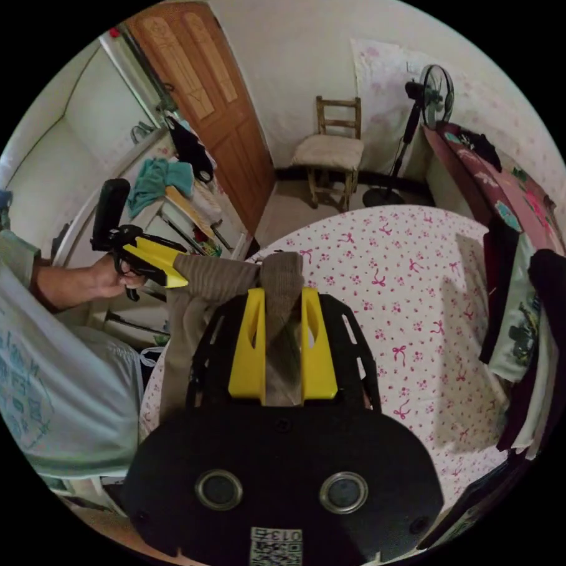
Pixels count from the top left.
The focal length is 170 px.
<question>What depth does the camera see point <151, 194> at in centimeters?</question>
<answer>Around 40.0cm</answer>
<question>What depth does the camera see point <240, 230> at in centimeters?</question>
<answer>Around 95.4cm</answer>
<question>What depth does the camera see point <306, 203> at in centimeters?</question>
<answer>Around 141.1cm</answer>
